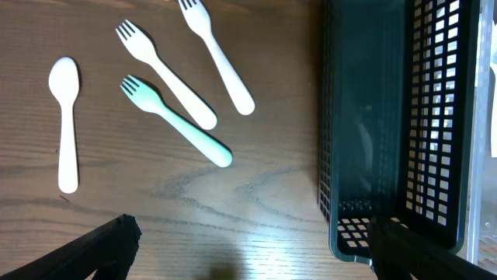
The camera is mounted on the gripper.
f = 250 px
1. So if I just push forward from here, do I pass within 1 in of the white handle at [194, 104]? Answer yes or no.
no
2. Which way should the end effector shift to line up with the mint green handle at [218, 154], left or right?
left
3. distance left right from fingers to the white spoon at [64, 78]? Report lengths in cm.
left 21.7 cm
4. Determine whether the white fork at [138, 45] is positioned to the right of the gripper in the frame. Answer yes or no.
no
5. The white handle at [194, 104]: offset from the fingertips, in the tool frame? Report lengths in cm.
left 6.6 cm; down 2.1 cm; forward 21.6 cm
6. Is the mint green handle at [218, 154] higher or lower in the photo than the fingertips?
higher
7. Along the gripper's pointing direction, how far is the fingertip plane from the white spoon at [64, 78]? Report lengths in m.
~0.222 m
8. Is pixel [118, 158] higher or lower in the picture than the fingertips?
higher
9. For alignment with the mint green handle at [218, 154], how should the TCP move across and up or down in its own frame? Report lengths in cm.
left 3.8 cm; down 7.7 cm
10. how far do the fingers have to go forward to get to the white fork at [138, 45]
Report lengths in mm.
~237 mm
